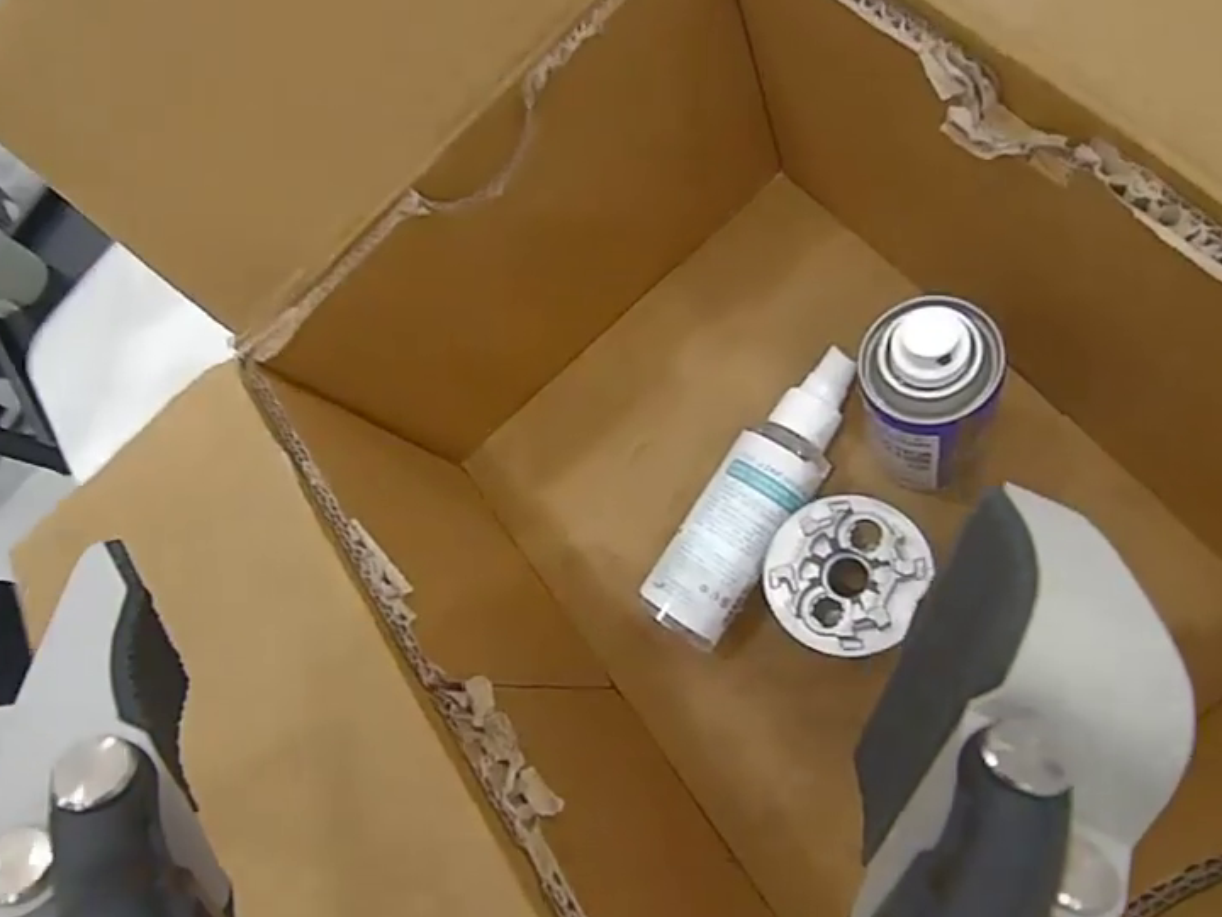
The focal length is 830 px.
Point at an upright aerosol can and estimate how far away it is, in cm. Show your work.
Pixel: (932, 376)
Endpoints: (856, 366), (994, 412)
Span in pixels = sqrt((994 - 856)^2 + (412 - 366)^2) = 145 px
Real span ≈ 4.6 cm
Depth = focal length * real span / span in pixels = 830 * 4.6 / 145 = 26.3 cm
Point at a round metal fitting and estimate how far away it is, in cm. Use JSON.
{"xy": [847, 576], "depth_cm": 29.4}
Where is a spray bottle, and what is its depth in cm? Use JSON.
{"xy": [744, 523], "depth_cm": 32.9}
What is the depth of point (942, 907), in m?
0.066
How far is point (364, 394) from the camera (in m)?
0.345
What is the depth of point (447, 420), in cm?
39.2
